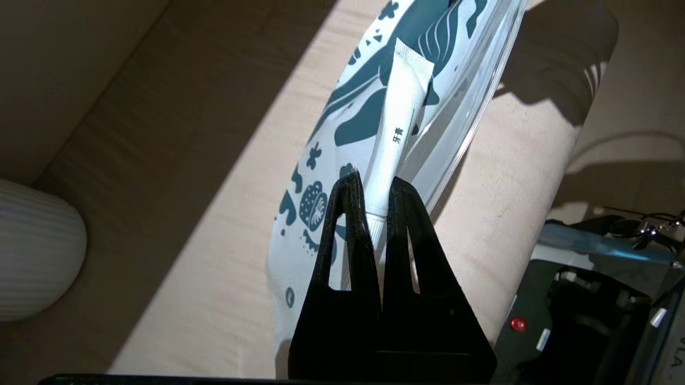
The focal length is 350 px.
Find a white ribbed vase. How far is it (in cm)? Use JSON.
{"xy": [31, 251], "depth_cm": 21.5}
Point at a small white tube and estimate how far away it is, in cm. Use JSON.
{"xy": [398, 133], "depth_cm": 11.6}
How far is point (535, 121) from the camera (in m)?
0.24
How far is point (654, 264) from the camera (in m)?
0.65
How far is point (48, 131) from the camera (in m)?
0.27
